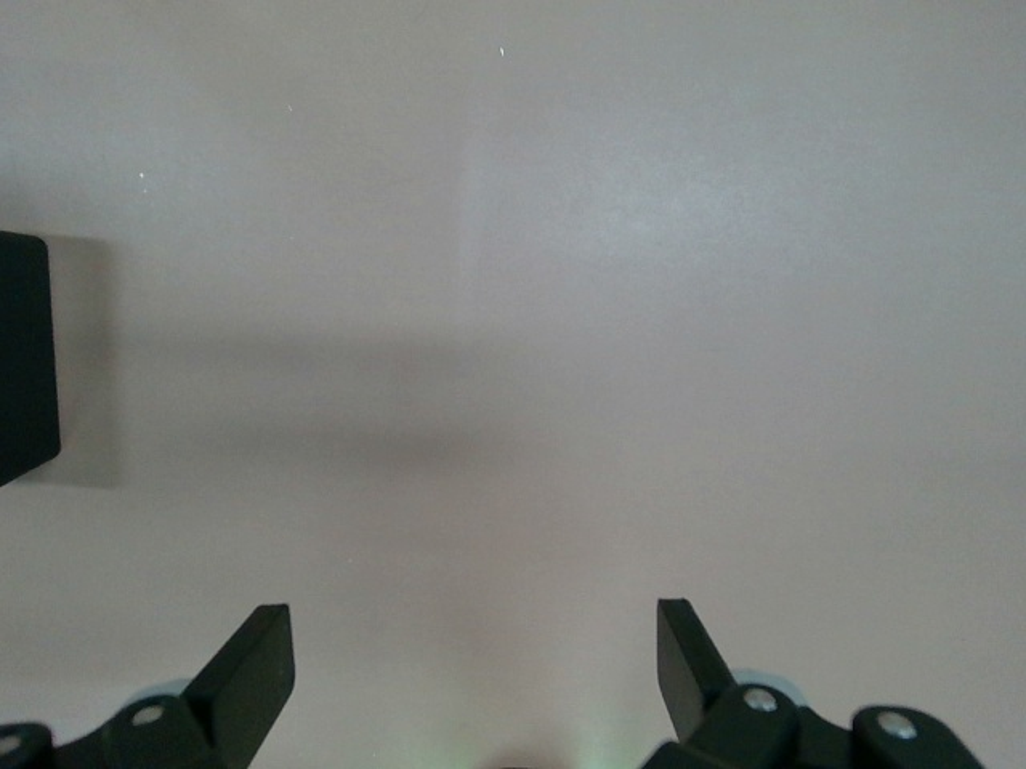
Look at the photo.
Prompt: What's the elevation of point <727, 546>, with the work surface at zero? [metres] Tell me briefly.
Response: Point <727, 546> is 0.000 meters above the work surface.

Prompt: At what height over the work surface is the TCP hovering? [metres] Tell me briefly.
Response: To bring its tips level with the work surface, the hand must descend 0.448 meters.

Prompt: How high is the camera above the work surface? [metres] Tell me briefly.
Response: The camera is 0.595 meters above the work surface.

